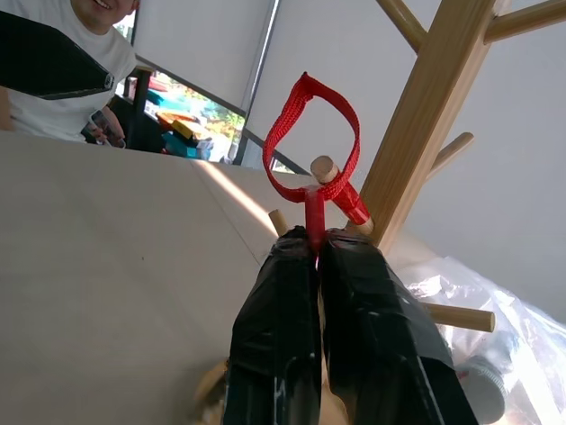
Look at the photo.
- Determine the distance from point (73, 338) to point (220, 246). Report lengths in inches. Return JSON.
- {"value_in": 8}
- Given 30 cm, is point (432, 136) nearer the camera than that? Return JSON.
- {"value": true}
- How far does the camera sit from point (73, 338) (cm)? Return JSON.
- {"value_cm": 25}
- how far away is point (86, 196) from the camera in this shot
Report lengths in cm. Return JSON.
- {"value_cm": 42}
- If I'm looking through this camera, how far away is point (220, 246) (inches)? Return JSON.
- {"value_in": 17}
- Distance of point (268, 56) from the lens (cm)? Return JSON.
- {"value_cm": 115}
